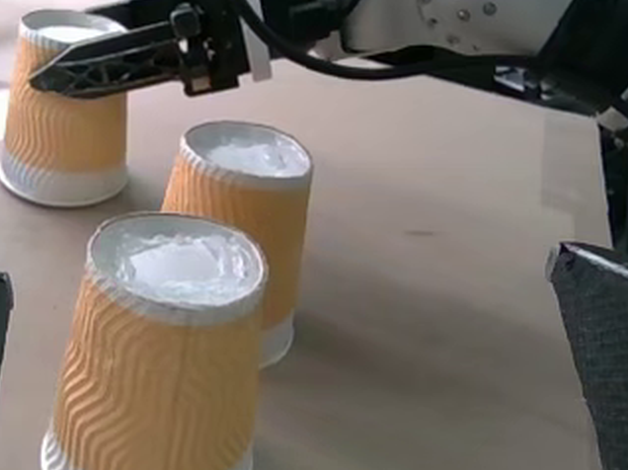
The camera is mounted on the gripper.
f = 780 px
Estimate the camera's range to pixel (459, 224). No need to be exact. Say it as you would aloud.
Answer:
four hundred sixty-eight millimetres
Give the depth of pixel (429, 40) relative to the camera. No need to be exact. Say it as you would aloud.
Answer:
three hundred forty-five millimetres
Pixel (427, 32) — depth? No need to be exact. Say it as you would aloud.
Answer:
three hundred forty-three millimetres
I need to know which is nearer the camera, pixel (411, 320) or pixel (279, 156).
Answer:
pixel (279, 156)
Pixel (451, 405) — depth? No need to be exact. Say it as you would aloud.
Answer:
three hundred twenty-one millimetres
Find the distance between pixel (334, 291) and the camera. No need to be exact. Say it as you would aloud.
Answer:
three hundred seventy-five millimetres
